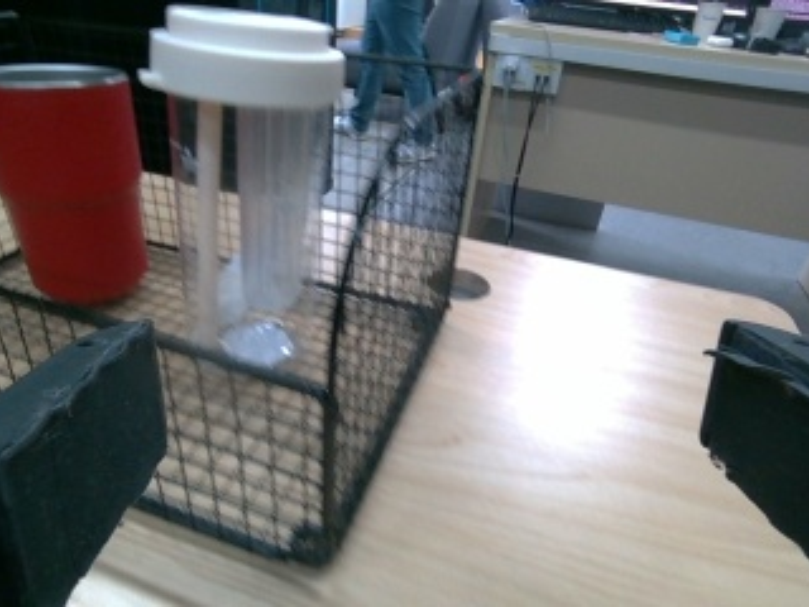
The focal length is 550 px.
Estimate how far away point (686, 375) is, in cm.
35.3
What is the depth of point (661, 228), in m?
2.270
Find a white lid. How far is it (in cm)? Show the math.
Position in the image: (236, 56)
Edges: (151, 45), (341, 72)
Apparent span = √((341 − 151)² + (72 − 45)²) = 192 px
True span ≈ 7.8 cm
Distance = focal length × true span / apparent span = 550 × 7.8 / 192 = 22.3 cm
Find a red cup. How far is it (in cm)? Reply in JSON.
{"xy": [49, 110], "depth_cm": 28.1}
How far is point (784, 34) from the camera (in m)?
1.528
